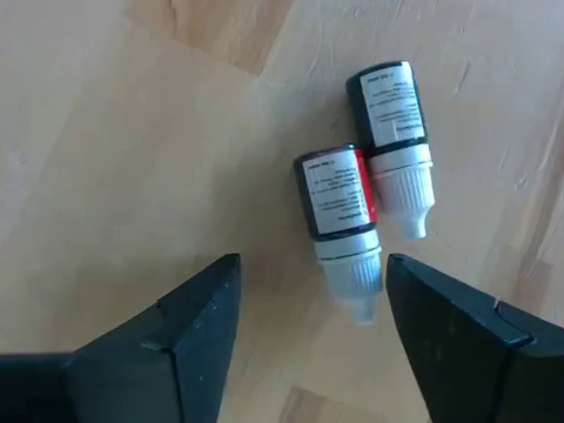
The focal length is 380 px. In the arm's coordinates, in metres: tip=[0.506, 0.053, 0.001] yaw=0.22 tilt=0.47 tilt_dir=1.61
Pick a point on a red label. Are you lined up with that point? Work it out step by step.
Red label: pixel (337, 200)
Spot straight below the gripper: (324, 276)
Gap right in the image ≈ 0.001 m
Gap up in the image ≈ 0.020 m
Image right, in the arm's axes = (cos(yaw), sin(yaw)) = (cos(0.22), sin(0.22)) = (0.976, 0.218)
Image up, in the arm's axes = (-sin(yaw), cos(yaw)) = (-0.218, 0.976)
Move = gap right × image right + gap up × image up = 0.001 × (0.976, 0.218) + 0.020 × (-0.218, 0.976) = (-0.003, 0.020) m
New position = tip + move = (0.506, 0.053) + (-0.003, 0.020) = (0.503, 0.073) m
Distance to move = √((-0.003)² + 0.020²) = 0.02022 m
Lined up (within 0.02 m)? 0.02022 ≥ 0.02, so no
